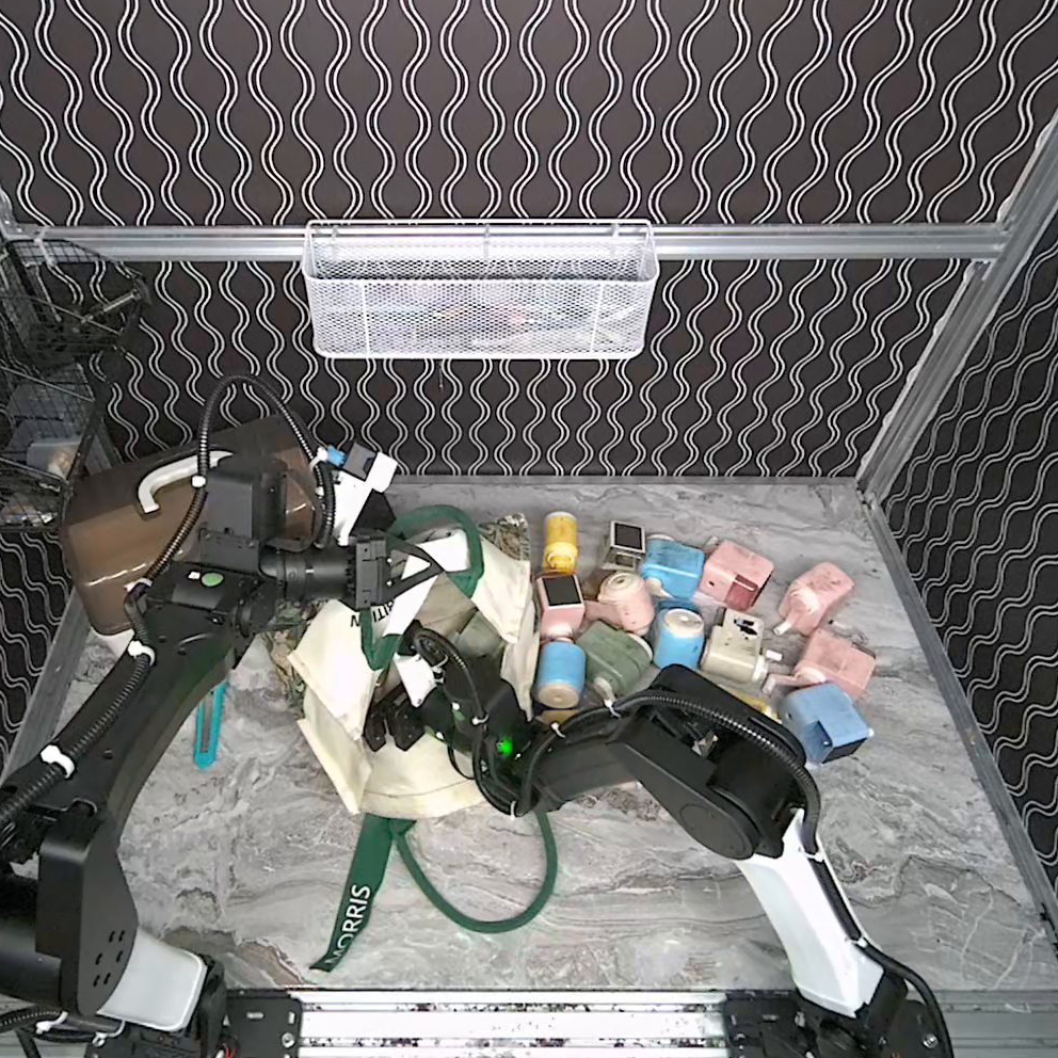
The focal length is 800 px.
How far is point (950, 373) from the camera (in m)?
1.077
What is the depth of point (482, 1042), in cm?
76.7
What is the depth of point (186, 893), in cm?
85.0
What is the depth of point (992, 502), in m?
0.984
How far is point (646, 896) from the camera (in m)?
0.853
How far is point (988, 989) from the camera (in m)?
0.790
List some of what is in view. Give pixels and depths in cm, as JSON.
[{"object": "pink rounded pencil sharpener", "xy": [811, 599], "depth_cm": 100.5}, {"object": "pink box pencil sharpener", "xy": [733, 573], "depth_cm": 105.5}, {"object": "white wire basket", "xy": [501, 283], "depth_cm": 61.0}]
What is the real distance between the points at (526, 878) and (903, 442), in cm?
84.4
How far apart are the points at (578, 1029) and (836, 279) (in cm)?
92.5
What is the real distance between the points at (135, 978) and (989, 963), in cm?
81.2
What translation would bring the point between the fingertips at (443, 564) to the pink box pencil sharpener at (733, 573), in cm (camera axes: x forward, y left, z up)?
29.5, -38.1, -1.1
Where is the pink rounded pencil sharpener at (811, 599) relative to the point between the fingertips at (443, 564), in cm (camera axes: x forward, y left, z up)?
24.5, -46.2, -4.4
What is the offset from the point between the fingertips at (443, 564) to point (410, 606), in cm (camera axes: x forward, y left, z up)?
-1.1, 3.1, -3.9
